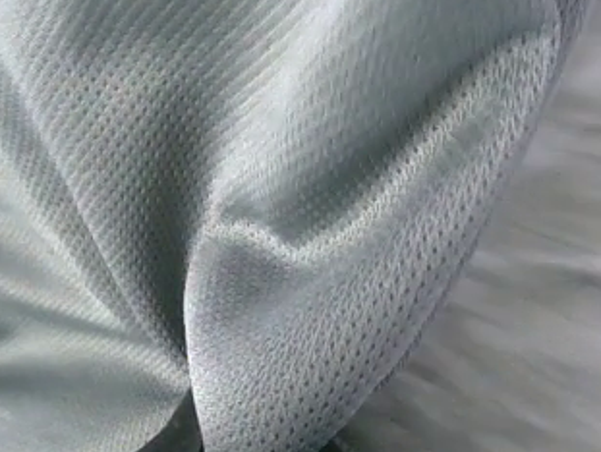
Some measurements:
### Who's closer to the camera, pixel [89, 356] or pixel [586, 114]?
Pixel [586, 114]

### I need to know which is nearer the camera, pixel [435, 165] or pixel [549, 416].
Pixel [435, 165]

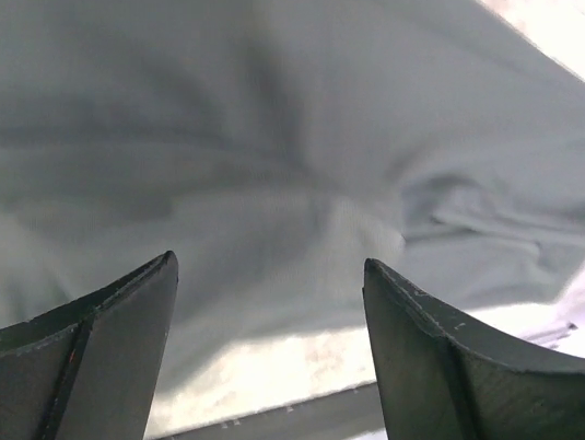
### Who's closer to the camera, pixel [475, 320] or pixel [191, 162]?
Pixel [475, 320]

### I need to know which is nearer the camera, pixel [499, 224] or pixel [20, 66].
Pixel [20, 66]

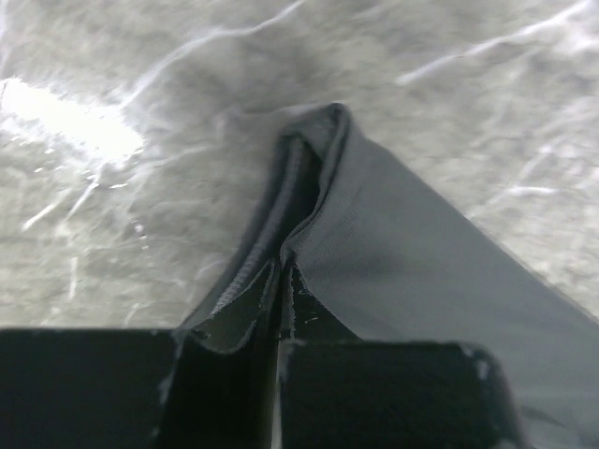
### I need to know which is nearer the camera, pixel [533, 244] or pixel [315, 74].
Pixel [315, 74]

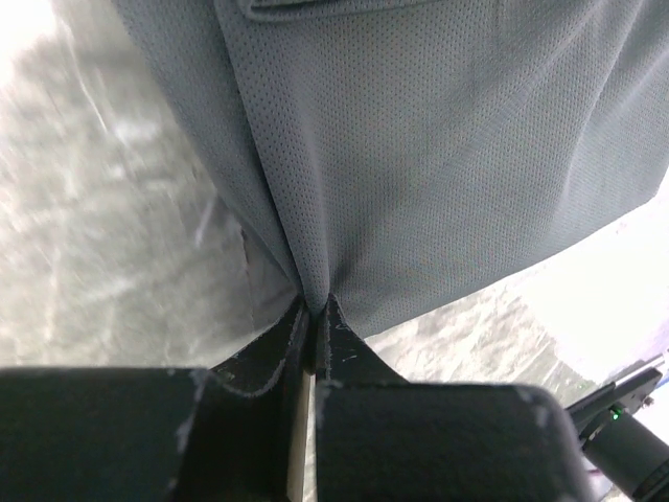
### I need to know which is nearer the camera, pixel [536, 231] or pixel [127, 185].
Pixel [127, 185]

